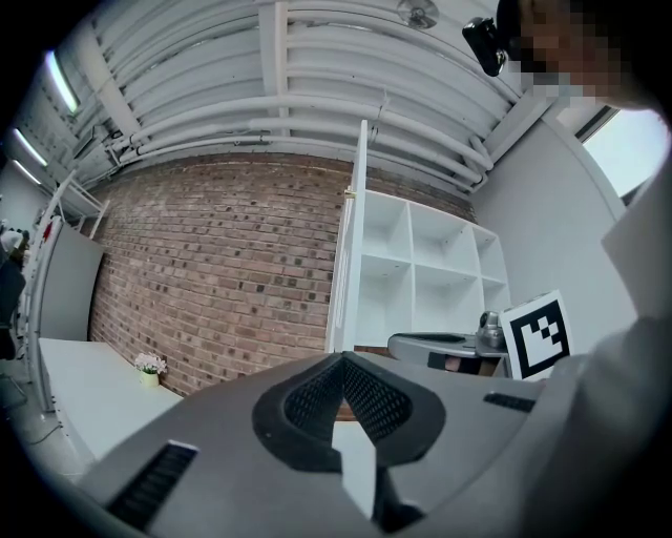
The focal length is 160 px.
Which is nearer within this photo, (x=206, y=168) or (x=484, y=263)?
(x=484, y=263)

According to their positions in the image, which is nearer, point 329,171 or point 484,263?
point 484,263

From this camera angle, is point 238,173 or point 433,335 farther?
point 238,173

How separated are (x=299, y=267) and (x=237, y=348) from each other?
0.532 metres

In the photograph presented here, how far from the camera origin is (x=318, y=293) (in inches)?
31.78

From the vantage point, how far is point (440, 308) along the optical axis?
800 mm

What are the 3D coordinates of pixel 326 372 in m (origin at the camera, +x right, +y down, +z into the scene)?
(-0.007, 0.059, 0.081)

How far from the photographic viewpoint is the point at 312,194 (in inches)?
38.76

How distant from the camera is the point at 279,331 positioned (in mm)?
729

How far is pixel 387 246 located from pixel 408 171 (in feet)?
2.816

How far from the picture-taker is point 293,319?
0.754 meters

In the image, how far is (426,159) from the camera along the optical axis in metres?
0.933

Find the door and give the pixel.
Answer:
[347,264]

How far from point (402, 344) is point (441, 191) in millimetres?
1571

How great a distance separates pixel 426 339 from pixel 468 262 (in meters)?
0.795

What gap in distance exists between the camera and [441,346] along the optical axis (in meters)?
0.139

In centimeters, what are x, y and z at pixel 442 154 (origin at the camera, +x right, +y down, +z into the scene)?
(79.4, -87.2, 92.1)

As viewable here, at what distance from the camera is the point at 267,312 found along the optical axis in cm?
74.6
